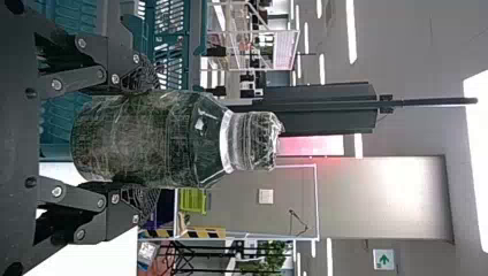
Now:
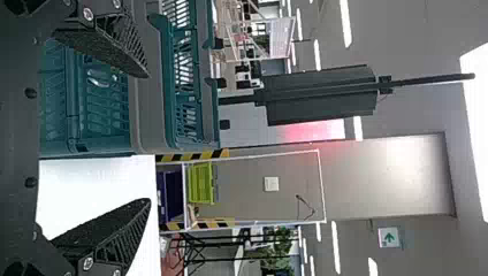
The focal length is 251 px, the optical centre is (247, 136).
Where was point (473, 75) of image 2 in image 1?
[476, 100]
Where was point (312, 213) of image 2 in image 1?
[305, 229]
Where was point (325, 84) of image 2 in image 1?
[325, 99]
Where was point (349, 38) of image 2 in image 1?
[354, 54]
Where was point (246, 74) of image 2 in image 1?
[251, 83]
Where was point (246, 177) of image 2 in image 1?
[241, 188]
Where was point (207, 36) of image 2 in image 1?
[199, 42]
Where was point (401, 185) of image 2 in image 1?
[398, 207]
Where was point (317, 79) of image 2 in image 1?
[317, 94]
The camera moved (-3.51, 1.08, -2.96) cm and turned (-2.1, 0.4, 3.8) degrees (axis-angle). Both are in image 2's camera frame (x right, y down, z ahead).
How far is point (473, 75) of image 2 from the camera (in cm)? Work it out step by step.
Match in image 1: (476, 100)
Lens distortion: small
Without the rotation = (476, 100) rotated by (2.1, -0.4, -3.8) degrees = (471, 76)
Parallax in x = 471 - 473 = -2 px, too small to triangulate
Depth by eye ≈ 145.8 cm
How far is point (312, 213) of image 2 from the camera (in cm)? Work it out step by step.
Match in image 1: (305, 229)
Lens distortion: small
Without the rotation = (305, 229) rotated by (2.1, -0.4, -3.8) degrees = (308, 215)
Parallax in x = 308 - 312 = -4 px, too small to triangulate
Depth by eye ≈ 217.2 cm
